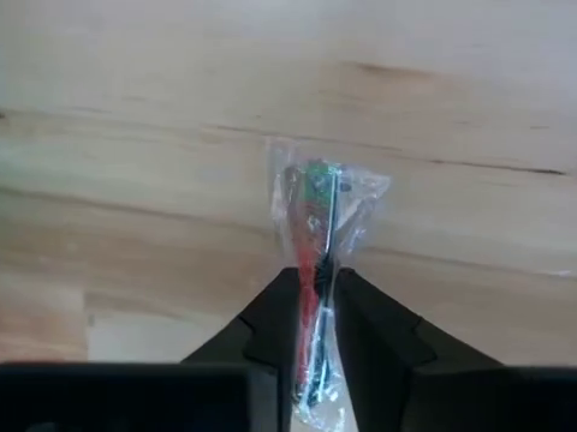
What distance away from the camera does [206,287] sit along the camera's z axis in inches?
5.16

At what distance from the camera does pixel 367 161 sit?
4.37 inches

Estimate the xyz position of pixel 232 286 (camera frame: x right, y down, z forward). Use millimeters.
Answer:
(-19, 24, 130)

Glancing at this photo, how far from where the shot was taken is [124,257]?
0.428 ft

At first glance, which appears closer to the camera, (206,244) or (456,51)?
(456,51)

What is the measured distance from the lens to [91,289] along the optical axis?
13.6 centimetres

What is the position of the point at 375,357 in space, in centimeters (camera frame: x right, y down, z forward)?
(1.6, 2.6, 7.1)

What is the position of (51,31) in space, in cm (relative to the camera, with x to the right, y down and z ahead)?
(-6.7, -5.2, 10.7)

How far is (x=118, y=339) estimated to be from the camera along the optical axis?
14.3 centimetres

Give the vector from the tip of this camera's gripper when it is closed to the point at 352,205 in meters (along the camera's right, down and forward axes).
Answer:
(0.011, -0.022, 0.007)

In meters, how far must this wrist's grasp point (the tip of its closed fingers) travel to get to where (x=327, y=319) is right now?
0.017

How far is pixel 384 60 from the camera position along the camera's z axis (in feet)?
0.333

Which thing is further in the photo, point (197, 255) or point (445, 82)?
point (197, 255)

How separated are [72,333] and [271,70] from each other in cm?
12.0

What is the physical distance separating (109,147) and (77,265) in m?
0.046

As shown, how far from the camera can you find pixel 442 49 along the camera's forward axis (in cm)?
9.9

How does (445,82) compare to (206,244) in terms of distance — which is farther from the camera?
(206,244)

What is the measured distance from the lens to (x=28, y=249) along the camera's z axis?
0.437ft

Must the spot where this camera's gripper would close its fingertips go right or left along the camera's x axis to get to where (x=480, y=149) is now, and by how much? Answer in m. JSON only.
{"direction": "right", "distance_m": 0.044}

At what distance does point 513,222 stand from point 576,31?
0.050 m

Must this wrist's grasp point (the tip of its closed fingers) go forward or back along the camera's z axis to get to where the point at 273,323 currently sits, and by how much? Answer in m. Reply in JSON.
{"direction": "back", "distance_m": 0.038}

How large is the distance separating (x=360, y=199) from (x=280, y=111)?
3.4 centimetres

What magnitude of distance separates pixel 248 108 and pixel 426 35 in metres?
0.050

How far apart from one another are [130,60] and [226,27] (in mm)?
29

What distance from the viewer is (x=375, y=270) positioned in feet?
0.401
